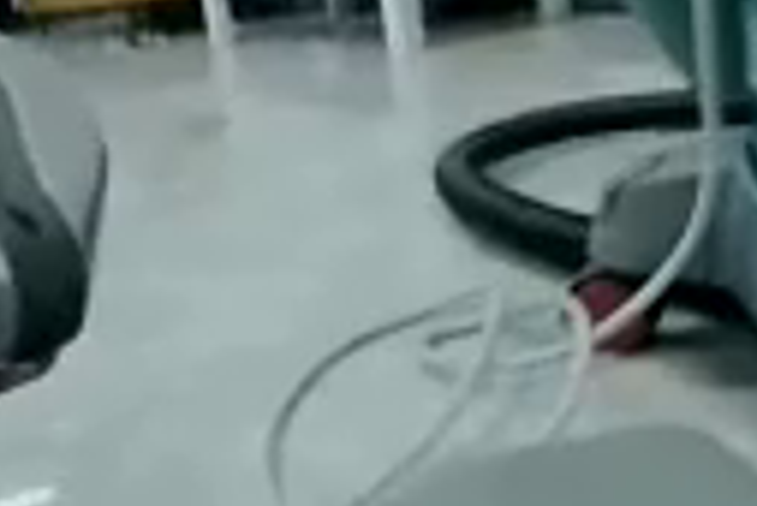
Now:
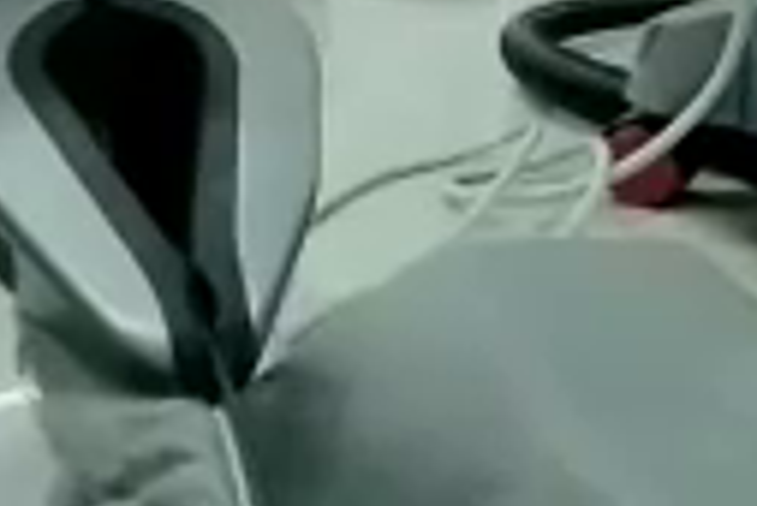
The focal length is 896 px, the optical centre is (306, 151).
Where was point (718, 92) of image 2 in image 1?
[687, 252]
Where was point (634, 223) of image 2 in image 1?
[621, 387]
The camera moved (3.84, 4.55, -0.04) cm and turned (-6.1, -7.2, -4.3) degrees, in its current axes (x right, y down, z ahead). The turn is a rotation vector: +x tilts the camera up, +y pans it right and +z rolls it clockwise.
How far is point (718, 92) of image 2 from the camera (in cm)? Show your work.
In image 1: (687, 252)
Lens distortion: too large to triangulate
Depth by eye ~ 34.8 cm
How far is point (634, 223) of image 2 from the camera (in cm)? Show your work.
In image 1: (621, 387)
Lens distortion: too large to triangulate
Depth by eye ~ 41.2 cm
